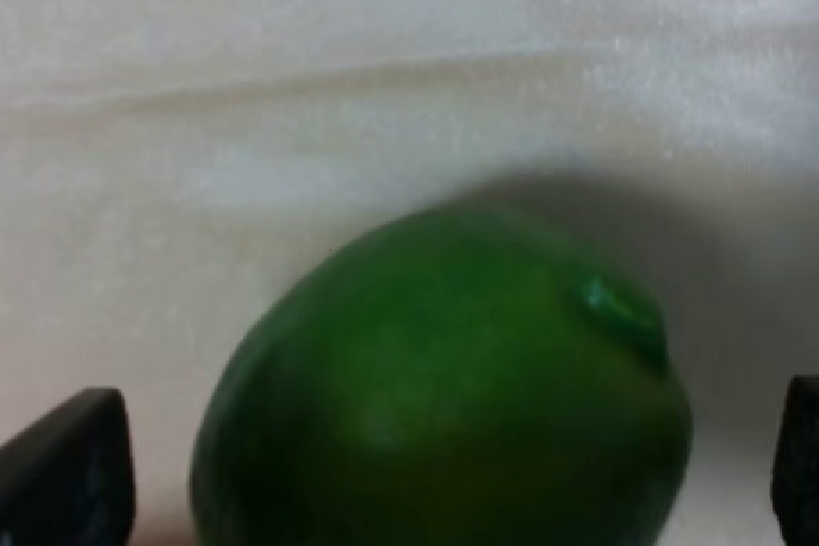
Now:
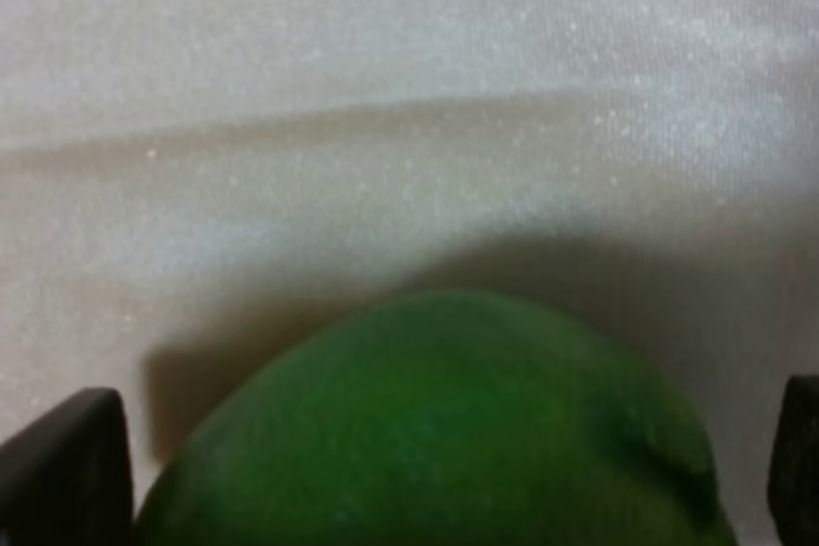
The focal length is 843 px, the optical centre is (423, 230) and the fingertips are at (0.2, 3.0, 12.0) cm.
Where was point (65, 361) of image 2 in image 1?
[154, 276]
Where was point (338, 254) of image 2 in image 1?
[375, 188]
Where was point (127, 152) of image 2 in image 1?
[208, 100]
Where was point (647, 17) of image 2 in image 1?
out of view
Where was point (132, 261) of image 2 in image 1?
[211, 192]
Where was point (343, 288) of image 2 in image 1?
[379, 216]
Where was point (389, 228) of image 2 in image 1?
[416, 166]
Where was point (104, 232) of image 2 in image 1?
[189, 167]
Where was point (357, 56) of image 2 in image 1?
[393, 23]
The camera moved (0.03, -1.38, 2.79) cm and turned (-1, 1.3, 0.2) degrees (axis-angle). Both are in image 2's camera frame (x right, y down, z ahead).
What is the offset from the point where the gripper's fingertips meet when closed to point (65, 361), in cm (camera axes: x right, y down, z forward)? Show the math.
Same point in image 1: (154, 276)
Lens distortion: small
Without the rotation = (154, 276) rotated by (1, -1.3, -0.2) degrees = (133, 263)
Parallax in y = 263 − 361 = -98 px
Pixels from centre = 263 − 230 = 33 px
Depth = (focal length × move down − pixels from centre × move ahead) / parallax = (843 × (-1.38) − 33 × 2.79) / (-98) = (-1163.34 − 92.07) / (-98) = -1255.41 / (-98) = 12.8 cm
Right of the camera = (x − centre x) × depth / focal length = (65 − 423) × 12.8 / 843 = -5.4 cm
Down from the camera = (y − centre y) × depth / focal length = (361 − 230) × 12.8 / 843 = 2.0 cm
From the fingertips = (right, down, depth) − fingertips = (-5.4, 2.0, 12.8) − (0.2, 3.0, 12.0) = (-5.6, -1.0, 0.8) cm
Between the fingers? no
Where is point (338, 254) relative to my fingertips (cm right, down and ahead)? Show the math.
Same point in image 1: (375, 188)
Lens distortion: small
Without the rotation = (375, 188) rotated by (1, -1.3, -0.2) degrees = (356, 173)
Parallax in y = 173 − 254 = -81 px
Pixels from centre = 173 − 230 = -57 px
Depth = (focal length × move down − pixels from centre × move ahead) / parallax = (843 × (-1.38) − (-57) × 2.79) / (-81) = (-1163.34 − (-159.03)) / (-81) = -1004.31 / (-81) = 12.4 cm
Right of the camera = (x − centre x) × depth / focal length = (338 − 423) × 12.4 / 843 = -1.3 cm
Down from the camera = (y − centre y) × depth / focal length = (254 − 230) × 12.4 / 843 = 0.4 cm
From the fingertips = (right, down, depth) − fingertips = (-1.3, 0.4, 12.4) − (0.2, 3.0, 12.0) = (-1.5, -2.6, 0.4) cm
Between the fingers? no
